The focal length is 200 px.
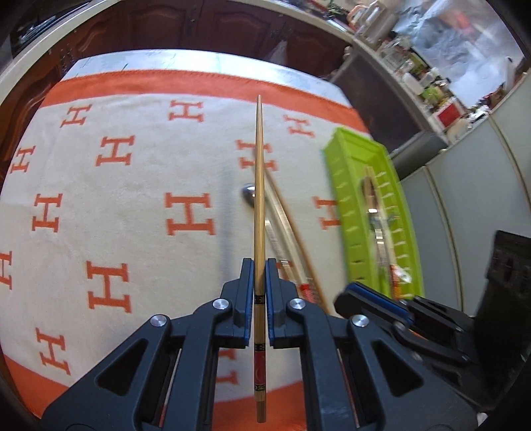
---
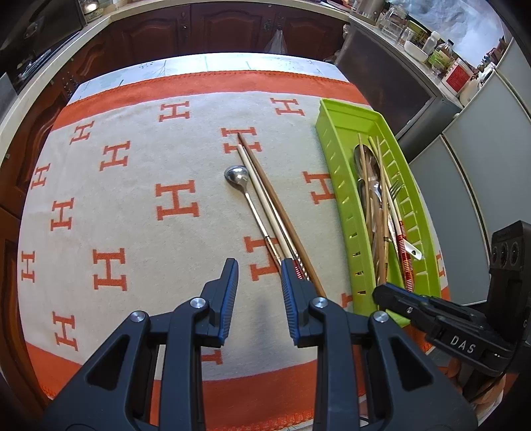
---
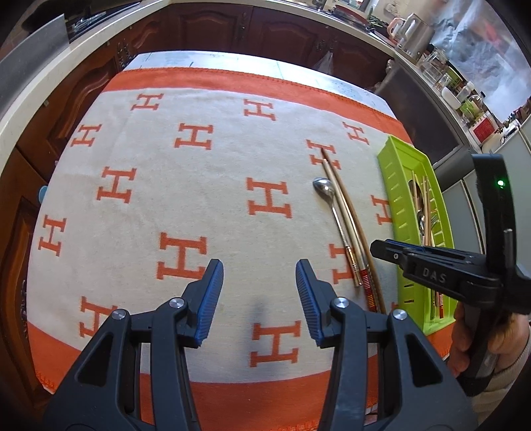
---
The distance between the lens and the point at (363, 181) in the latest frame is 0.268 m.
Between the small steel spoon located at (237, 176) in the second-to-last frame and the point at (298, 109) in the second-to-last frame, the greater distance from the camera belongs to the point at (298, 109) in the second-to-last frame.
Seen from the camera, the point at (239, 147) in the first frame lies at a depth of 0.246 m.
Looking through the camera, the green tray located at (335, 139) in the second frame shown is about 0.223 m away.
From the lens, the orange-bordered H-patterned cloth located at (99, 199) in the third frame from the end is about 0.161 m away.
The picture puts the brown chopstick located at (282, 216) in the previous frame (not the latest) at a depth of 0.217 m.
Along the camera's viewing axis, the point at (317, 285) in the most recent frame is 0.090 m out.
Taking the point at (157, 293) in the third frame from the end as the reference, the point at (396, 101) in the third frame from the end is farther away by 0.428 m.
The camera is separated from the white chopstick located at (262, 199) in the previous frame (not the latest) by 0.221 m.
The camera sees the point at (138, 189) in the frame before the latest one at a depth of 0.205 m.
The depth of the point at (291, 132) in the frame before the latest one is 0.272 m.
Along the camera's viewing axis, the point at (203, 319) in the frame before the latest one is 0.072 m out.
